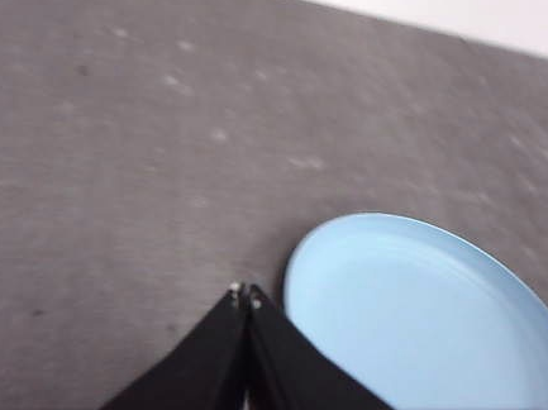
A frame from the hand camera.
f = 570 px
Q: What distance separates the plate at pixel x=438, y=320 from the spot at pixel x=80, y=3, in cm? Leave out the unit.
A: 44.4
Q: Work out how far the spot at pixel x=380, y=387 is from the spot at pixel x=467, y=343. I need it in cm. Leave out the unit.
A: 8.3
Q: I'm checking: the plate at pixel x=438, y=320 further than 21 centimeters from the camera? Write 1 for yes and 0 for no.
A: 1
